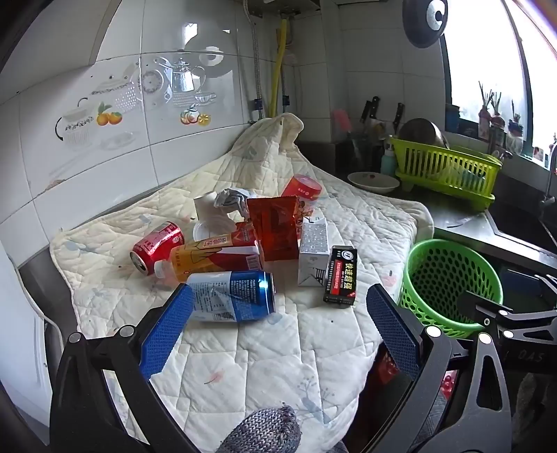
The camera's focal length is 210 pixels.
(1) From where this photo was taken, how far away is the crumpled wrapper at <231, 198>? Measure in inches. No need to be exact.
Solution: It's about 16in away.
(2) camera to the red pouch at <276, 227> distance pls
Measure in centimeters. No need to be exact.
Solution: Roughly 36cm.
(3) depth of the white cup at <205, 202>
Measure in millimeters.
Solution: About 428mm.
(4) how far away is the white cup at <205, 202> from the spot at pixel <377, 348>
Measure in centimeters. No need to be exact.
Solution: Around 40cm.
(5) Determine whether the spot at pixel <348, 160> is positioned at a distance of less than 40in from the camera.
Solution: yep
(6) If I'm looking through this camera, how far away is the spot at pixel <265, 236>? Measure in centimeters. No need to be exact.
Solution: I'd say 36cm.
